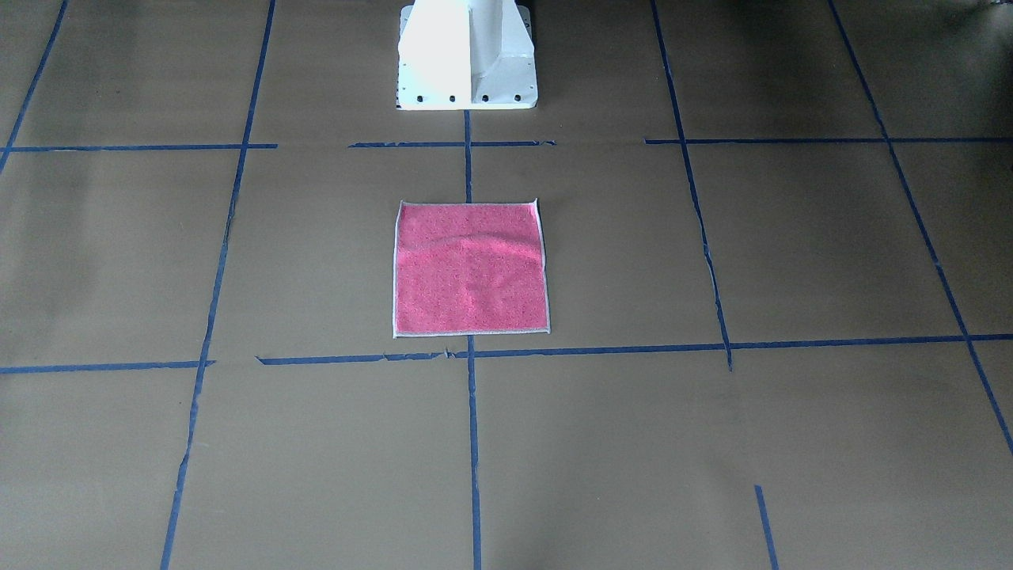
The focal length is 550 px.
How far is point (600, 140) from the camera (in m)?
1.01
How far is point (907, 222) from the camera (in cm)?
96.7
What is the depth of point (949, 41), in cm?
117.4
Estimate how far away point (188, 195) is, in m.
0.93
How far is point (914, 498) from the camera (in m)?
0.78
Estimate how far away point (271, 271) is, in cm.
87.7
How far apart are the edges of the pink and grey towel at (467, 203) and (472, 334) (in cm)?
23.3
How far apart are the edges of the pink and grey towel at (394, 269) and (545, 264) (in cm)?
24.5
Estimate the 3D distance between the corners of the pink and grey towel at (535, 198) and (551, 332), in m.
0.24
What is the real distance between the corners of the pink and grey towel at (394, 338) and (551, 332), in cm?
24.3
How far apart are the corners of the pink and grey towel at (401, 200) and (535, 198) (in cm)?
23.0
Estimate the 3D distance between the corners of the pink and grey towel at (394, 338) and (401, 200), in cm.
24.7
